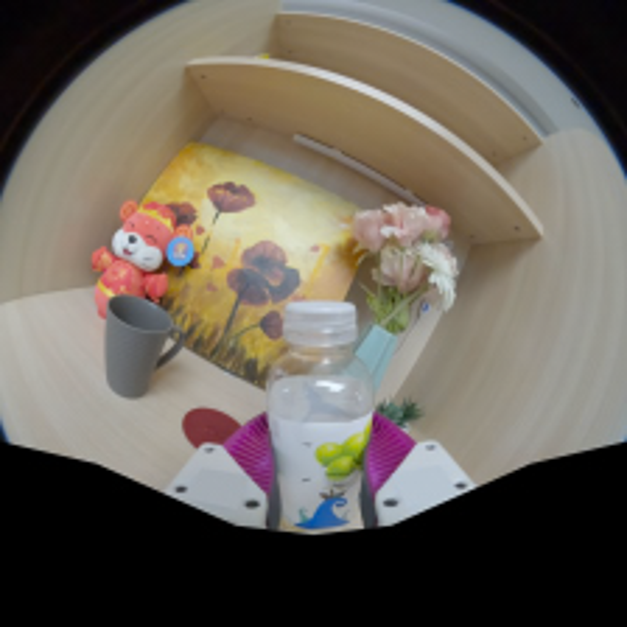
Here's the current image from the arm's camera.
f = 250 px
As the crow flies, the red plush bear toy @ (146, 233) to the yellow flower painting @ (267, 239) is 222 millimetres.
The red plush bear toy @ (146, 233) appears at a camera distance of 318 millimetres.
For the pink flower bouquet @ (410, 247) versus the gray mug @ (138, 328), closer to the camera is the gray mug.
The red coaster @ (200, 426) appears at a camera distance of 253 millimetres.
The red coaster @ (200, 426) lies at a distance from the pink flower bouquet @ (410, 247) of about 390 millimetres.
